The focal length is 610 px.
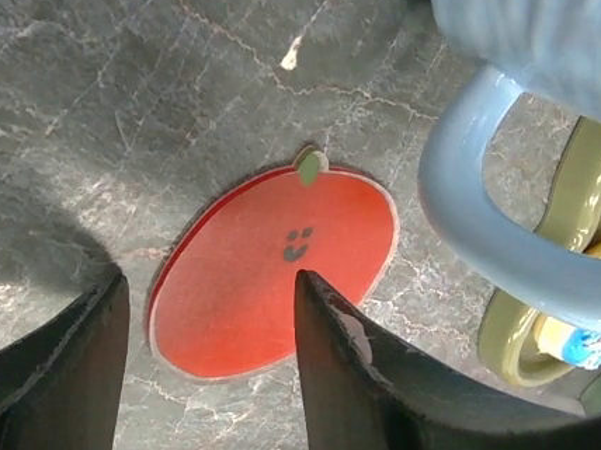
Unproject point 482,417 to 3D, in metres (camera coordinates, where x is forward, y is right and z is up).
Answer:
(0.067, 0.019, -0.020)

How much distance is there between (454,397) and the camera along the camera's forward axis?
0.08 metres

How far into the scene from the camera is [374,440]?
2.97 inches

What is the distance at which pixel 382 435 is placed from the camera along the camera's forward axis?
7.1 cm

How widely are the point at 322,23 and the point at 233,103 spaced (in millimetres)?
27

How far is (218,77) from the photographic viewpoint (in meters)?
0.13

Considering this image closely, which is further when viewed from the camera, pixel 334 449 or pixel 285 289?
pixel 285 289

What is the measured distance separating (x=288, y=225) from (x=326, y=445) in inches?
2.98

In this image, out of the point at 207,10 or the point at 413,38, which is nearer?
the point at 207,10

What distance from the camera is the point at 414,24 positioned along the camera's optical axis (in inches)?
6.13

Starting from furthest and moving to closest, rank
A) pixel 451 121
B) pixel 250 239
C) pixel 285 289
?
pixel 285 289
pixel 250 239
pixel 451 121

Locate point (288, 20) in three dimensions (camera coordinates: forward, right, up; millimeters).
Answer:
(131, -3, 45)

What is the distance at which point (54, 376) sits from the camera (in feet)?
0.27

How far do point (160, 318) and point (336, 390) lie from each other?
79 millimetres

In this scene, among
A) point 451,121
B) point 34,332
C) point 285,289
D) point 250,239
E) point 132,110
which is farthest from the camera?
point 285,289

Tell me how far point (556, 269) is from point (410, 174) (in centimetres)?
7.1

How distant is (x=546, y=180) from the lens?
25.2 cm

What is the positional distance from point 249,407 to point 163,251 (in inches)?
3.69

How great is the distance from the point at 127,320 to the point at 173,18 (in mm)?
71

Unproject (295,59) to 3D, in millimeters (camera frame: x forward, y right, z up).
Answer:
(139, -2, 38)

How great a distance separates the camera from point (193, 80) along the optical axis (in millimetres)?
125

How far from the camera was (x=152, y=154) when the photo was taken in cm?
13.0

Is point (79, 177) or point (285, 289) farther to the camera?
point (285, 289)
